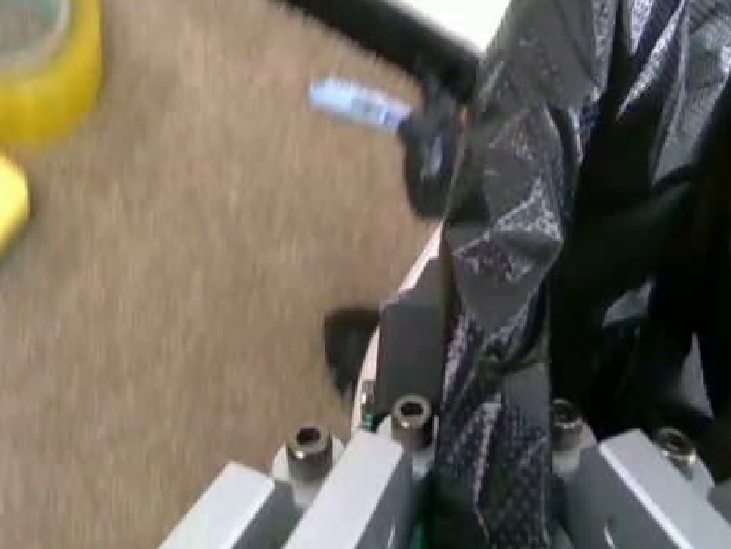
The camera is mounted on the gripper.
Does the surface at (241,98) fall at a range of less than 25 centimetres from the camera? Reply YES or NO.
NO
quick check: the surface at (101,400) or the surface at (346,29) closer to cam?
surface at (101,400)
Of the surface at (33,324) and the surface at (687,169), which one is farther from the camera?
surface at (33,324)
Not the pixel distance, the real one: how far is the surface at (346,29) from the surface at (687,169)? [centimetres] No need to be exact. Number only.
42
What's the depth to the surface at (623,508)? [centimetres] No need to be exact. Number only.
7
